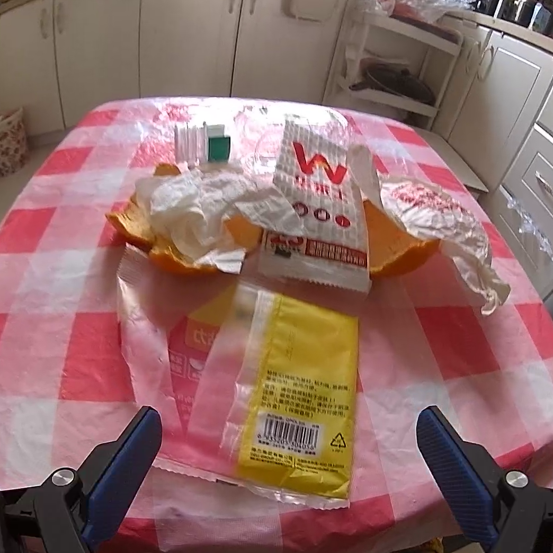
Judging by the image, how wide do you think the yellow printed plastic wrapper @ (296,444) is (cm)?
5.2cm.
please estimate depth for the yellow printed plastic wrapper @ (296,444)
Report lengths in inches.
5.5in.
